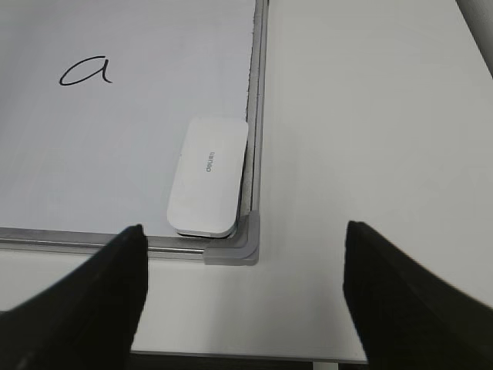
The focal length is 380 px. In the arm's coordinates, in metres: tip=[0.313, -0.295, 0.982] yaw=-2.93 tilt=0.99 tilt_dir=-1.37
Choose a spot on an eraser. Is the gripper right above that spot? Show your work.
Eraser: pixel (209, 176)
Spot straight below the gripper: (236, 344)
Offset right in the image: about -0.024 m
Offset up in the image: about 0.135 m
Image right, in the arm's axes = (cos(yaw), sin(yaw)) = (cos(-2.93), sin(-2.93)) = (-0.978, -0.210)
Image up, in the arm's axes = (-sin(yaw), cos(yaw)) = (0.210, -0.978)
Move = offset right * image right + offset up * image up = -0.024 * (-0.978, -0.210) + 0.135 * (0.210, -0.978) = (0.052, -0.127) m
New position = tip + move = (0.313, -0.295) + (0.052, -0.127) = (0.365, -0.422) m
Distance to move = sqrt(0.052^2 + (-0.127)^2) = 0.137 m
Lined up (within 0.02 m)? 0.137 >= 0.02, so no
